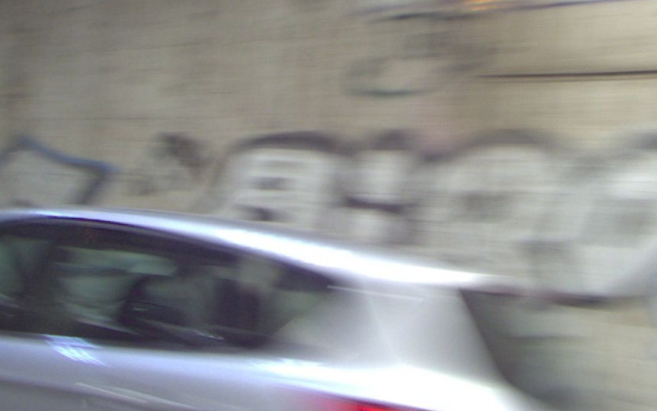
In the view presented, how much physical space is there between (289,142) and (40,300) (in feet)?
9.14

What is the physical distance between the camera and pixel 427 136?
15.5 ft

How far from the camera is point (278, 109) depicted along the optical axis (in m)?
5.39

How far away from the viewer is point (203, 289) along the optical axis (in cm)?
234

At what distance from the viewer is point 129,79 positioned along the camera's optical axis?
247 inches

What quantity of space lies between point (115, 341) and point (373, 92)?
8.79 ft

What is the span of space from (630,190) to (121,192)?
3901 millimetres

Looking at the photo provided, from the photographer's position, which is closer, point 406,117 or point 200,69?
point 406,117

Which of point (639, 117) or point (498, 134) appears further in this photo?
point (498, 134)

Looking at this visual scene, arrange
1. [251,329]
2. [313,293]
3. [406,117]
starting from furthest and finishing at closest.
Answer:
[406,117] > [251,329] > [313,293]

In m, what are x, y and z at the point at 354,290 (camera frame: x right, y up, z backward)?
(0.07, -0.23, -2.14)

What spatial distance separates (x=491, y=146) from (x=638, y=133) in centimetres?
82

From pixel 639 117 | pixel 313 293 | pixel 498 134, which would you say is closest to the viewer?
pixel 313 293

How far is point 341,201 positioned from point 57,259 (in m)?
2.44

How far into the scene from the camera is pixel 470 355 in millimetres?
1993

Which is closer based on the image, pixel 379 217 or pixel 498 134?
pixel 498 134

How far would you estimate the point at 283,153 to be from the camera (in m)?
5.32

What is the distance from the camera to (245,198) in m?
5.45

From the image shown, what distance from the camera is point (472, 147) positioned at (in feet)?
14.9

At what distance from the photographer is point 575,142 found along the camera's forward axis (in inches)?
167

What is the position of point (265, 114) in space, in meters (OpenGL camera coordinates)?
(-0.45, 0.61, -5.45)

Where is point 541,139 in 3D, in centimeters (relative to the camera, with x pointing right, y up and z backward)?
(122, 36, -433)

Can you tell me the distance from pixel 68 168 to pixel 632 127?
4522 millimetres
